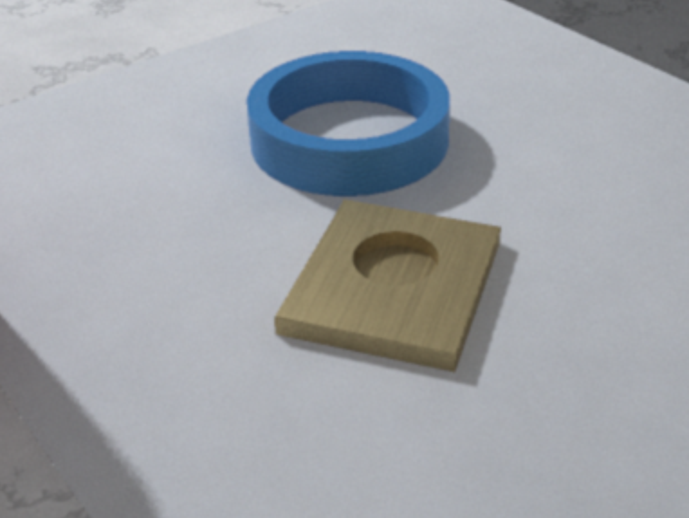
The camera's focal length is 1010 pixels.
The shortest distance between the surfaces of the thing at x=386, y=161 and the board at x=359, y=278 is 1.4 cm.
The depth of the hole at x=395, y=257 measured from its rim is 0.7 cm.
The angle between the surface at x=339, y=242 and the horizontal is 0°.
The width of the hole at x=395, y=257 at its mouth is 3.4 cm.
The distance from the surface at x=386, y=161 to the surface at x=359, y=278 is 7.2 cm.
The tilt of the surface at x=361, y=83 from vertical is 0°.
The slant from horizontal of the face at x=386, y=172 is 90°.
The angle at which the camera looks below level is 38°.
